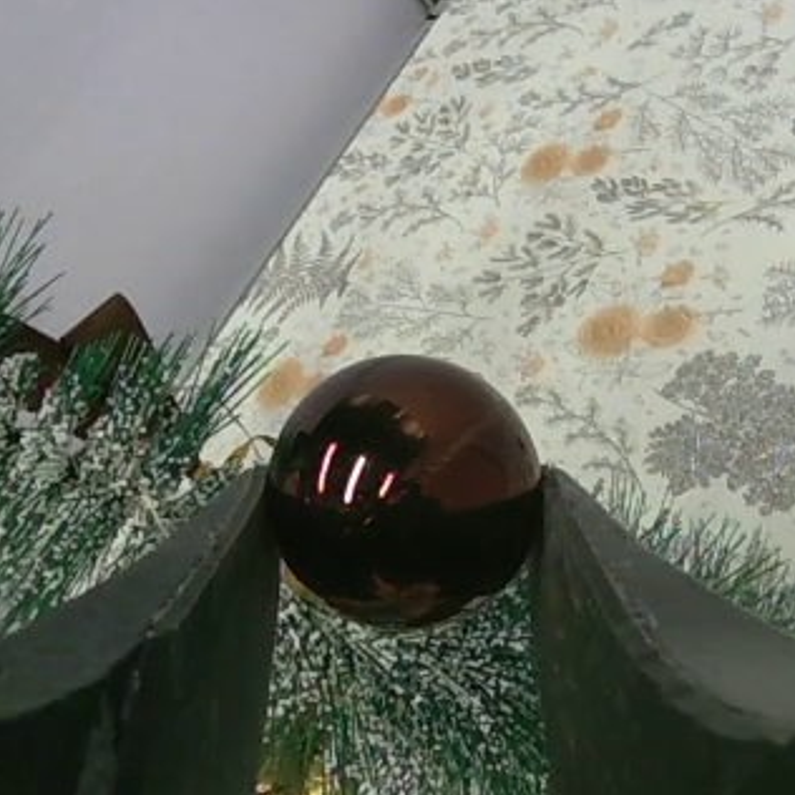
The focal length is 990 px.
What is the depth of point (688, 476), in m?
0.527
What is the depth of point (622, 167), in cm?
68.9
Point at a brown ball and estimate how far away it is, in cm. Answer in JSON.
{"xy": [403, 481], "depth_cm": 12.1}
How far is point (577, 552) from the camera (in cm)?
10.6
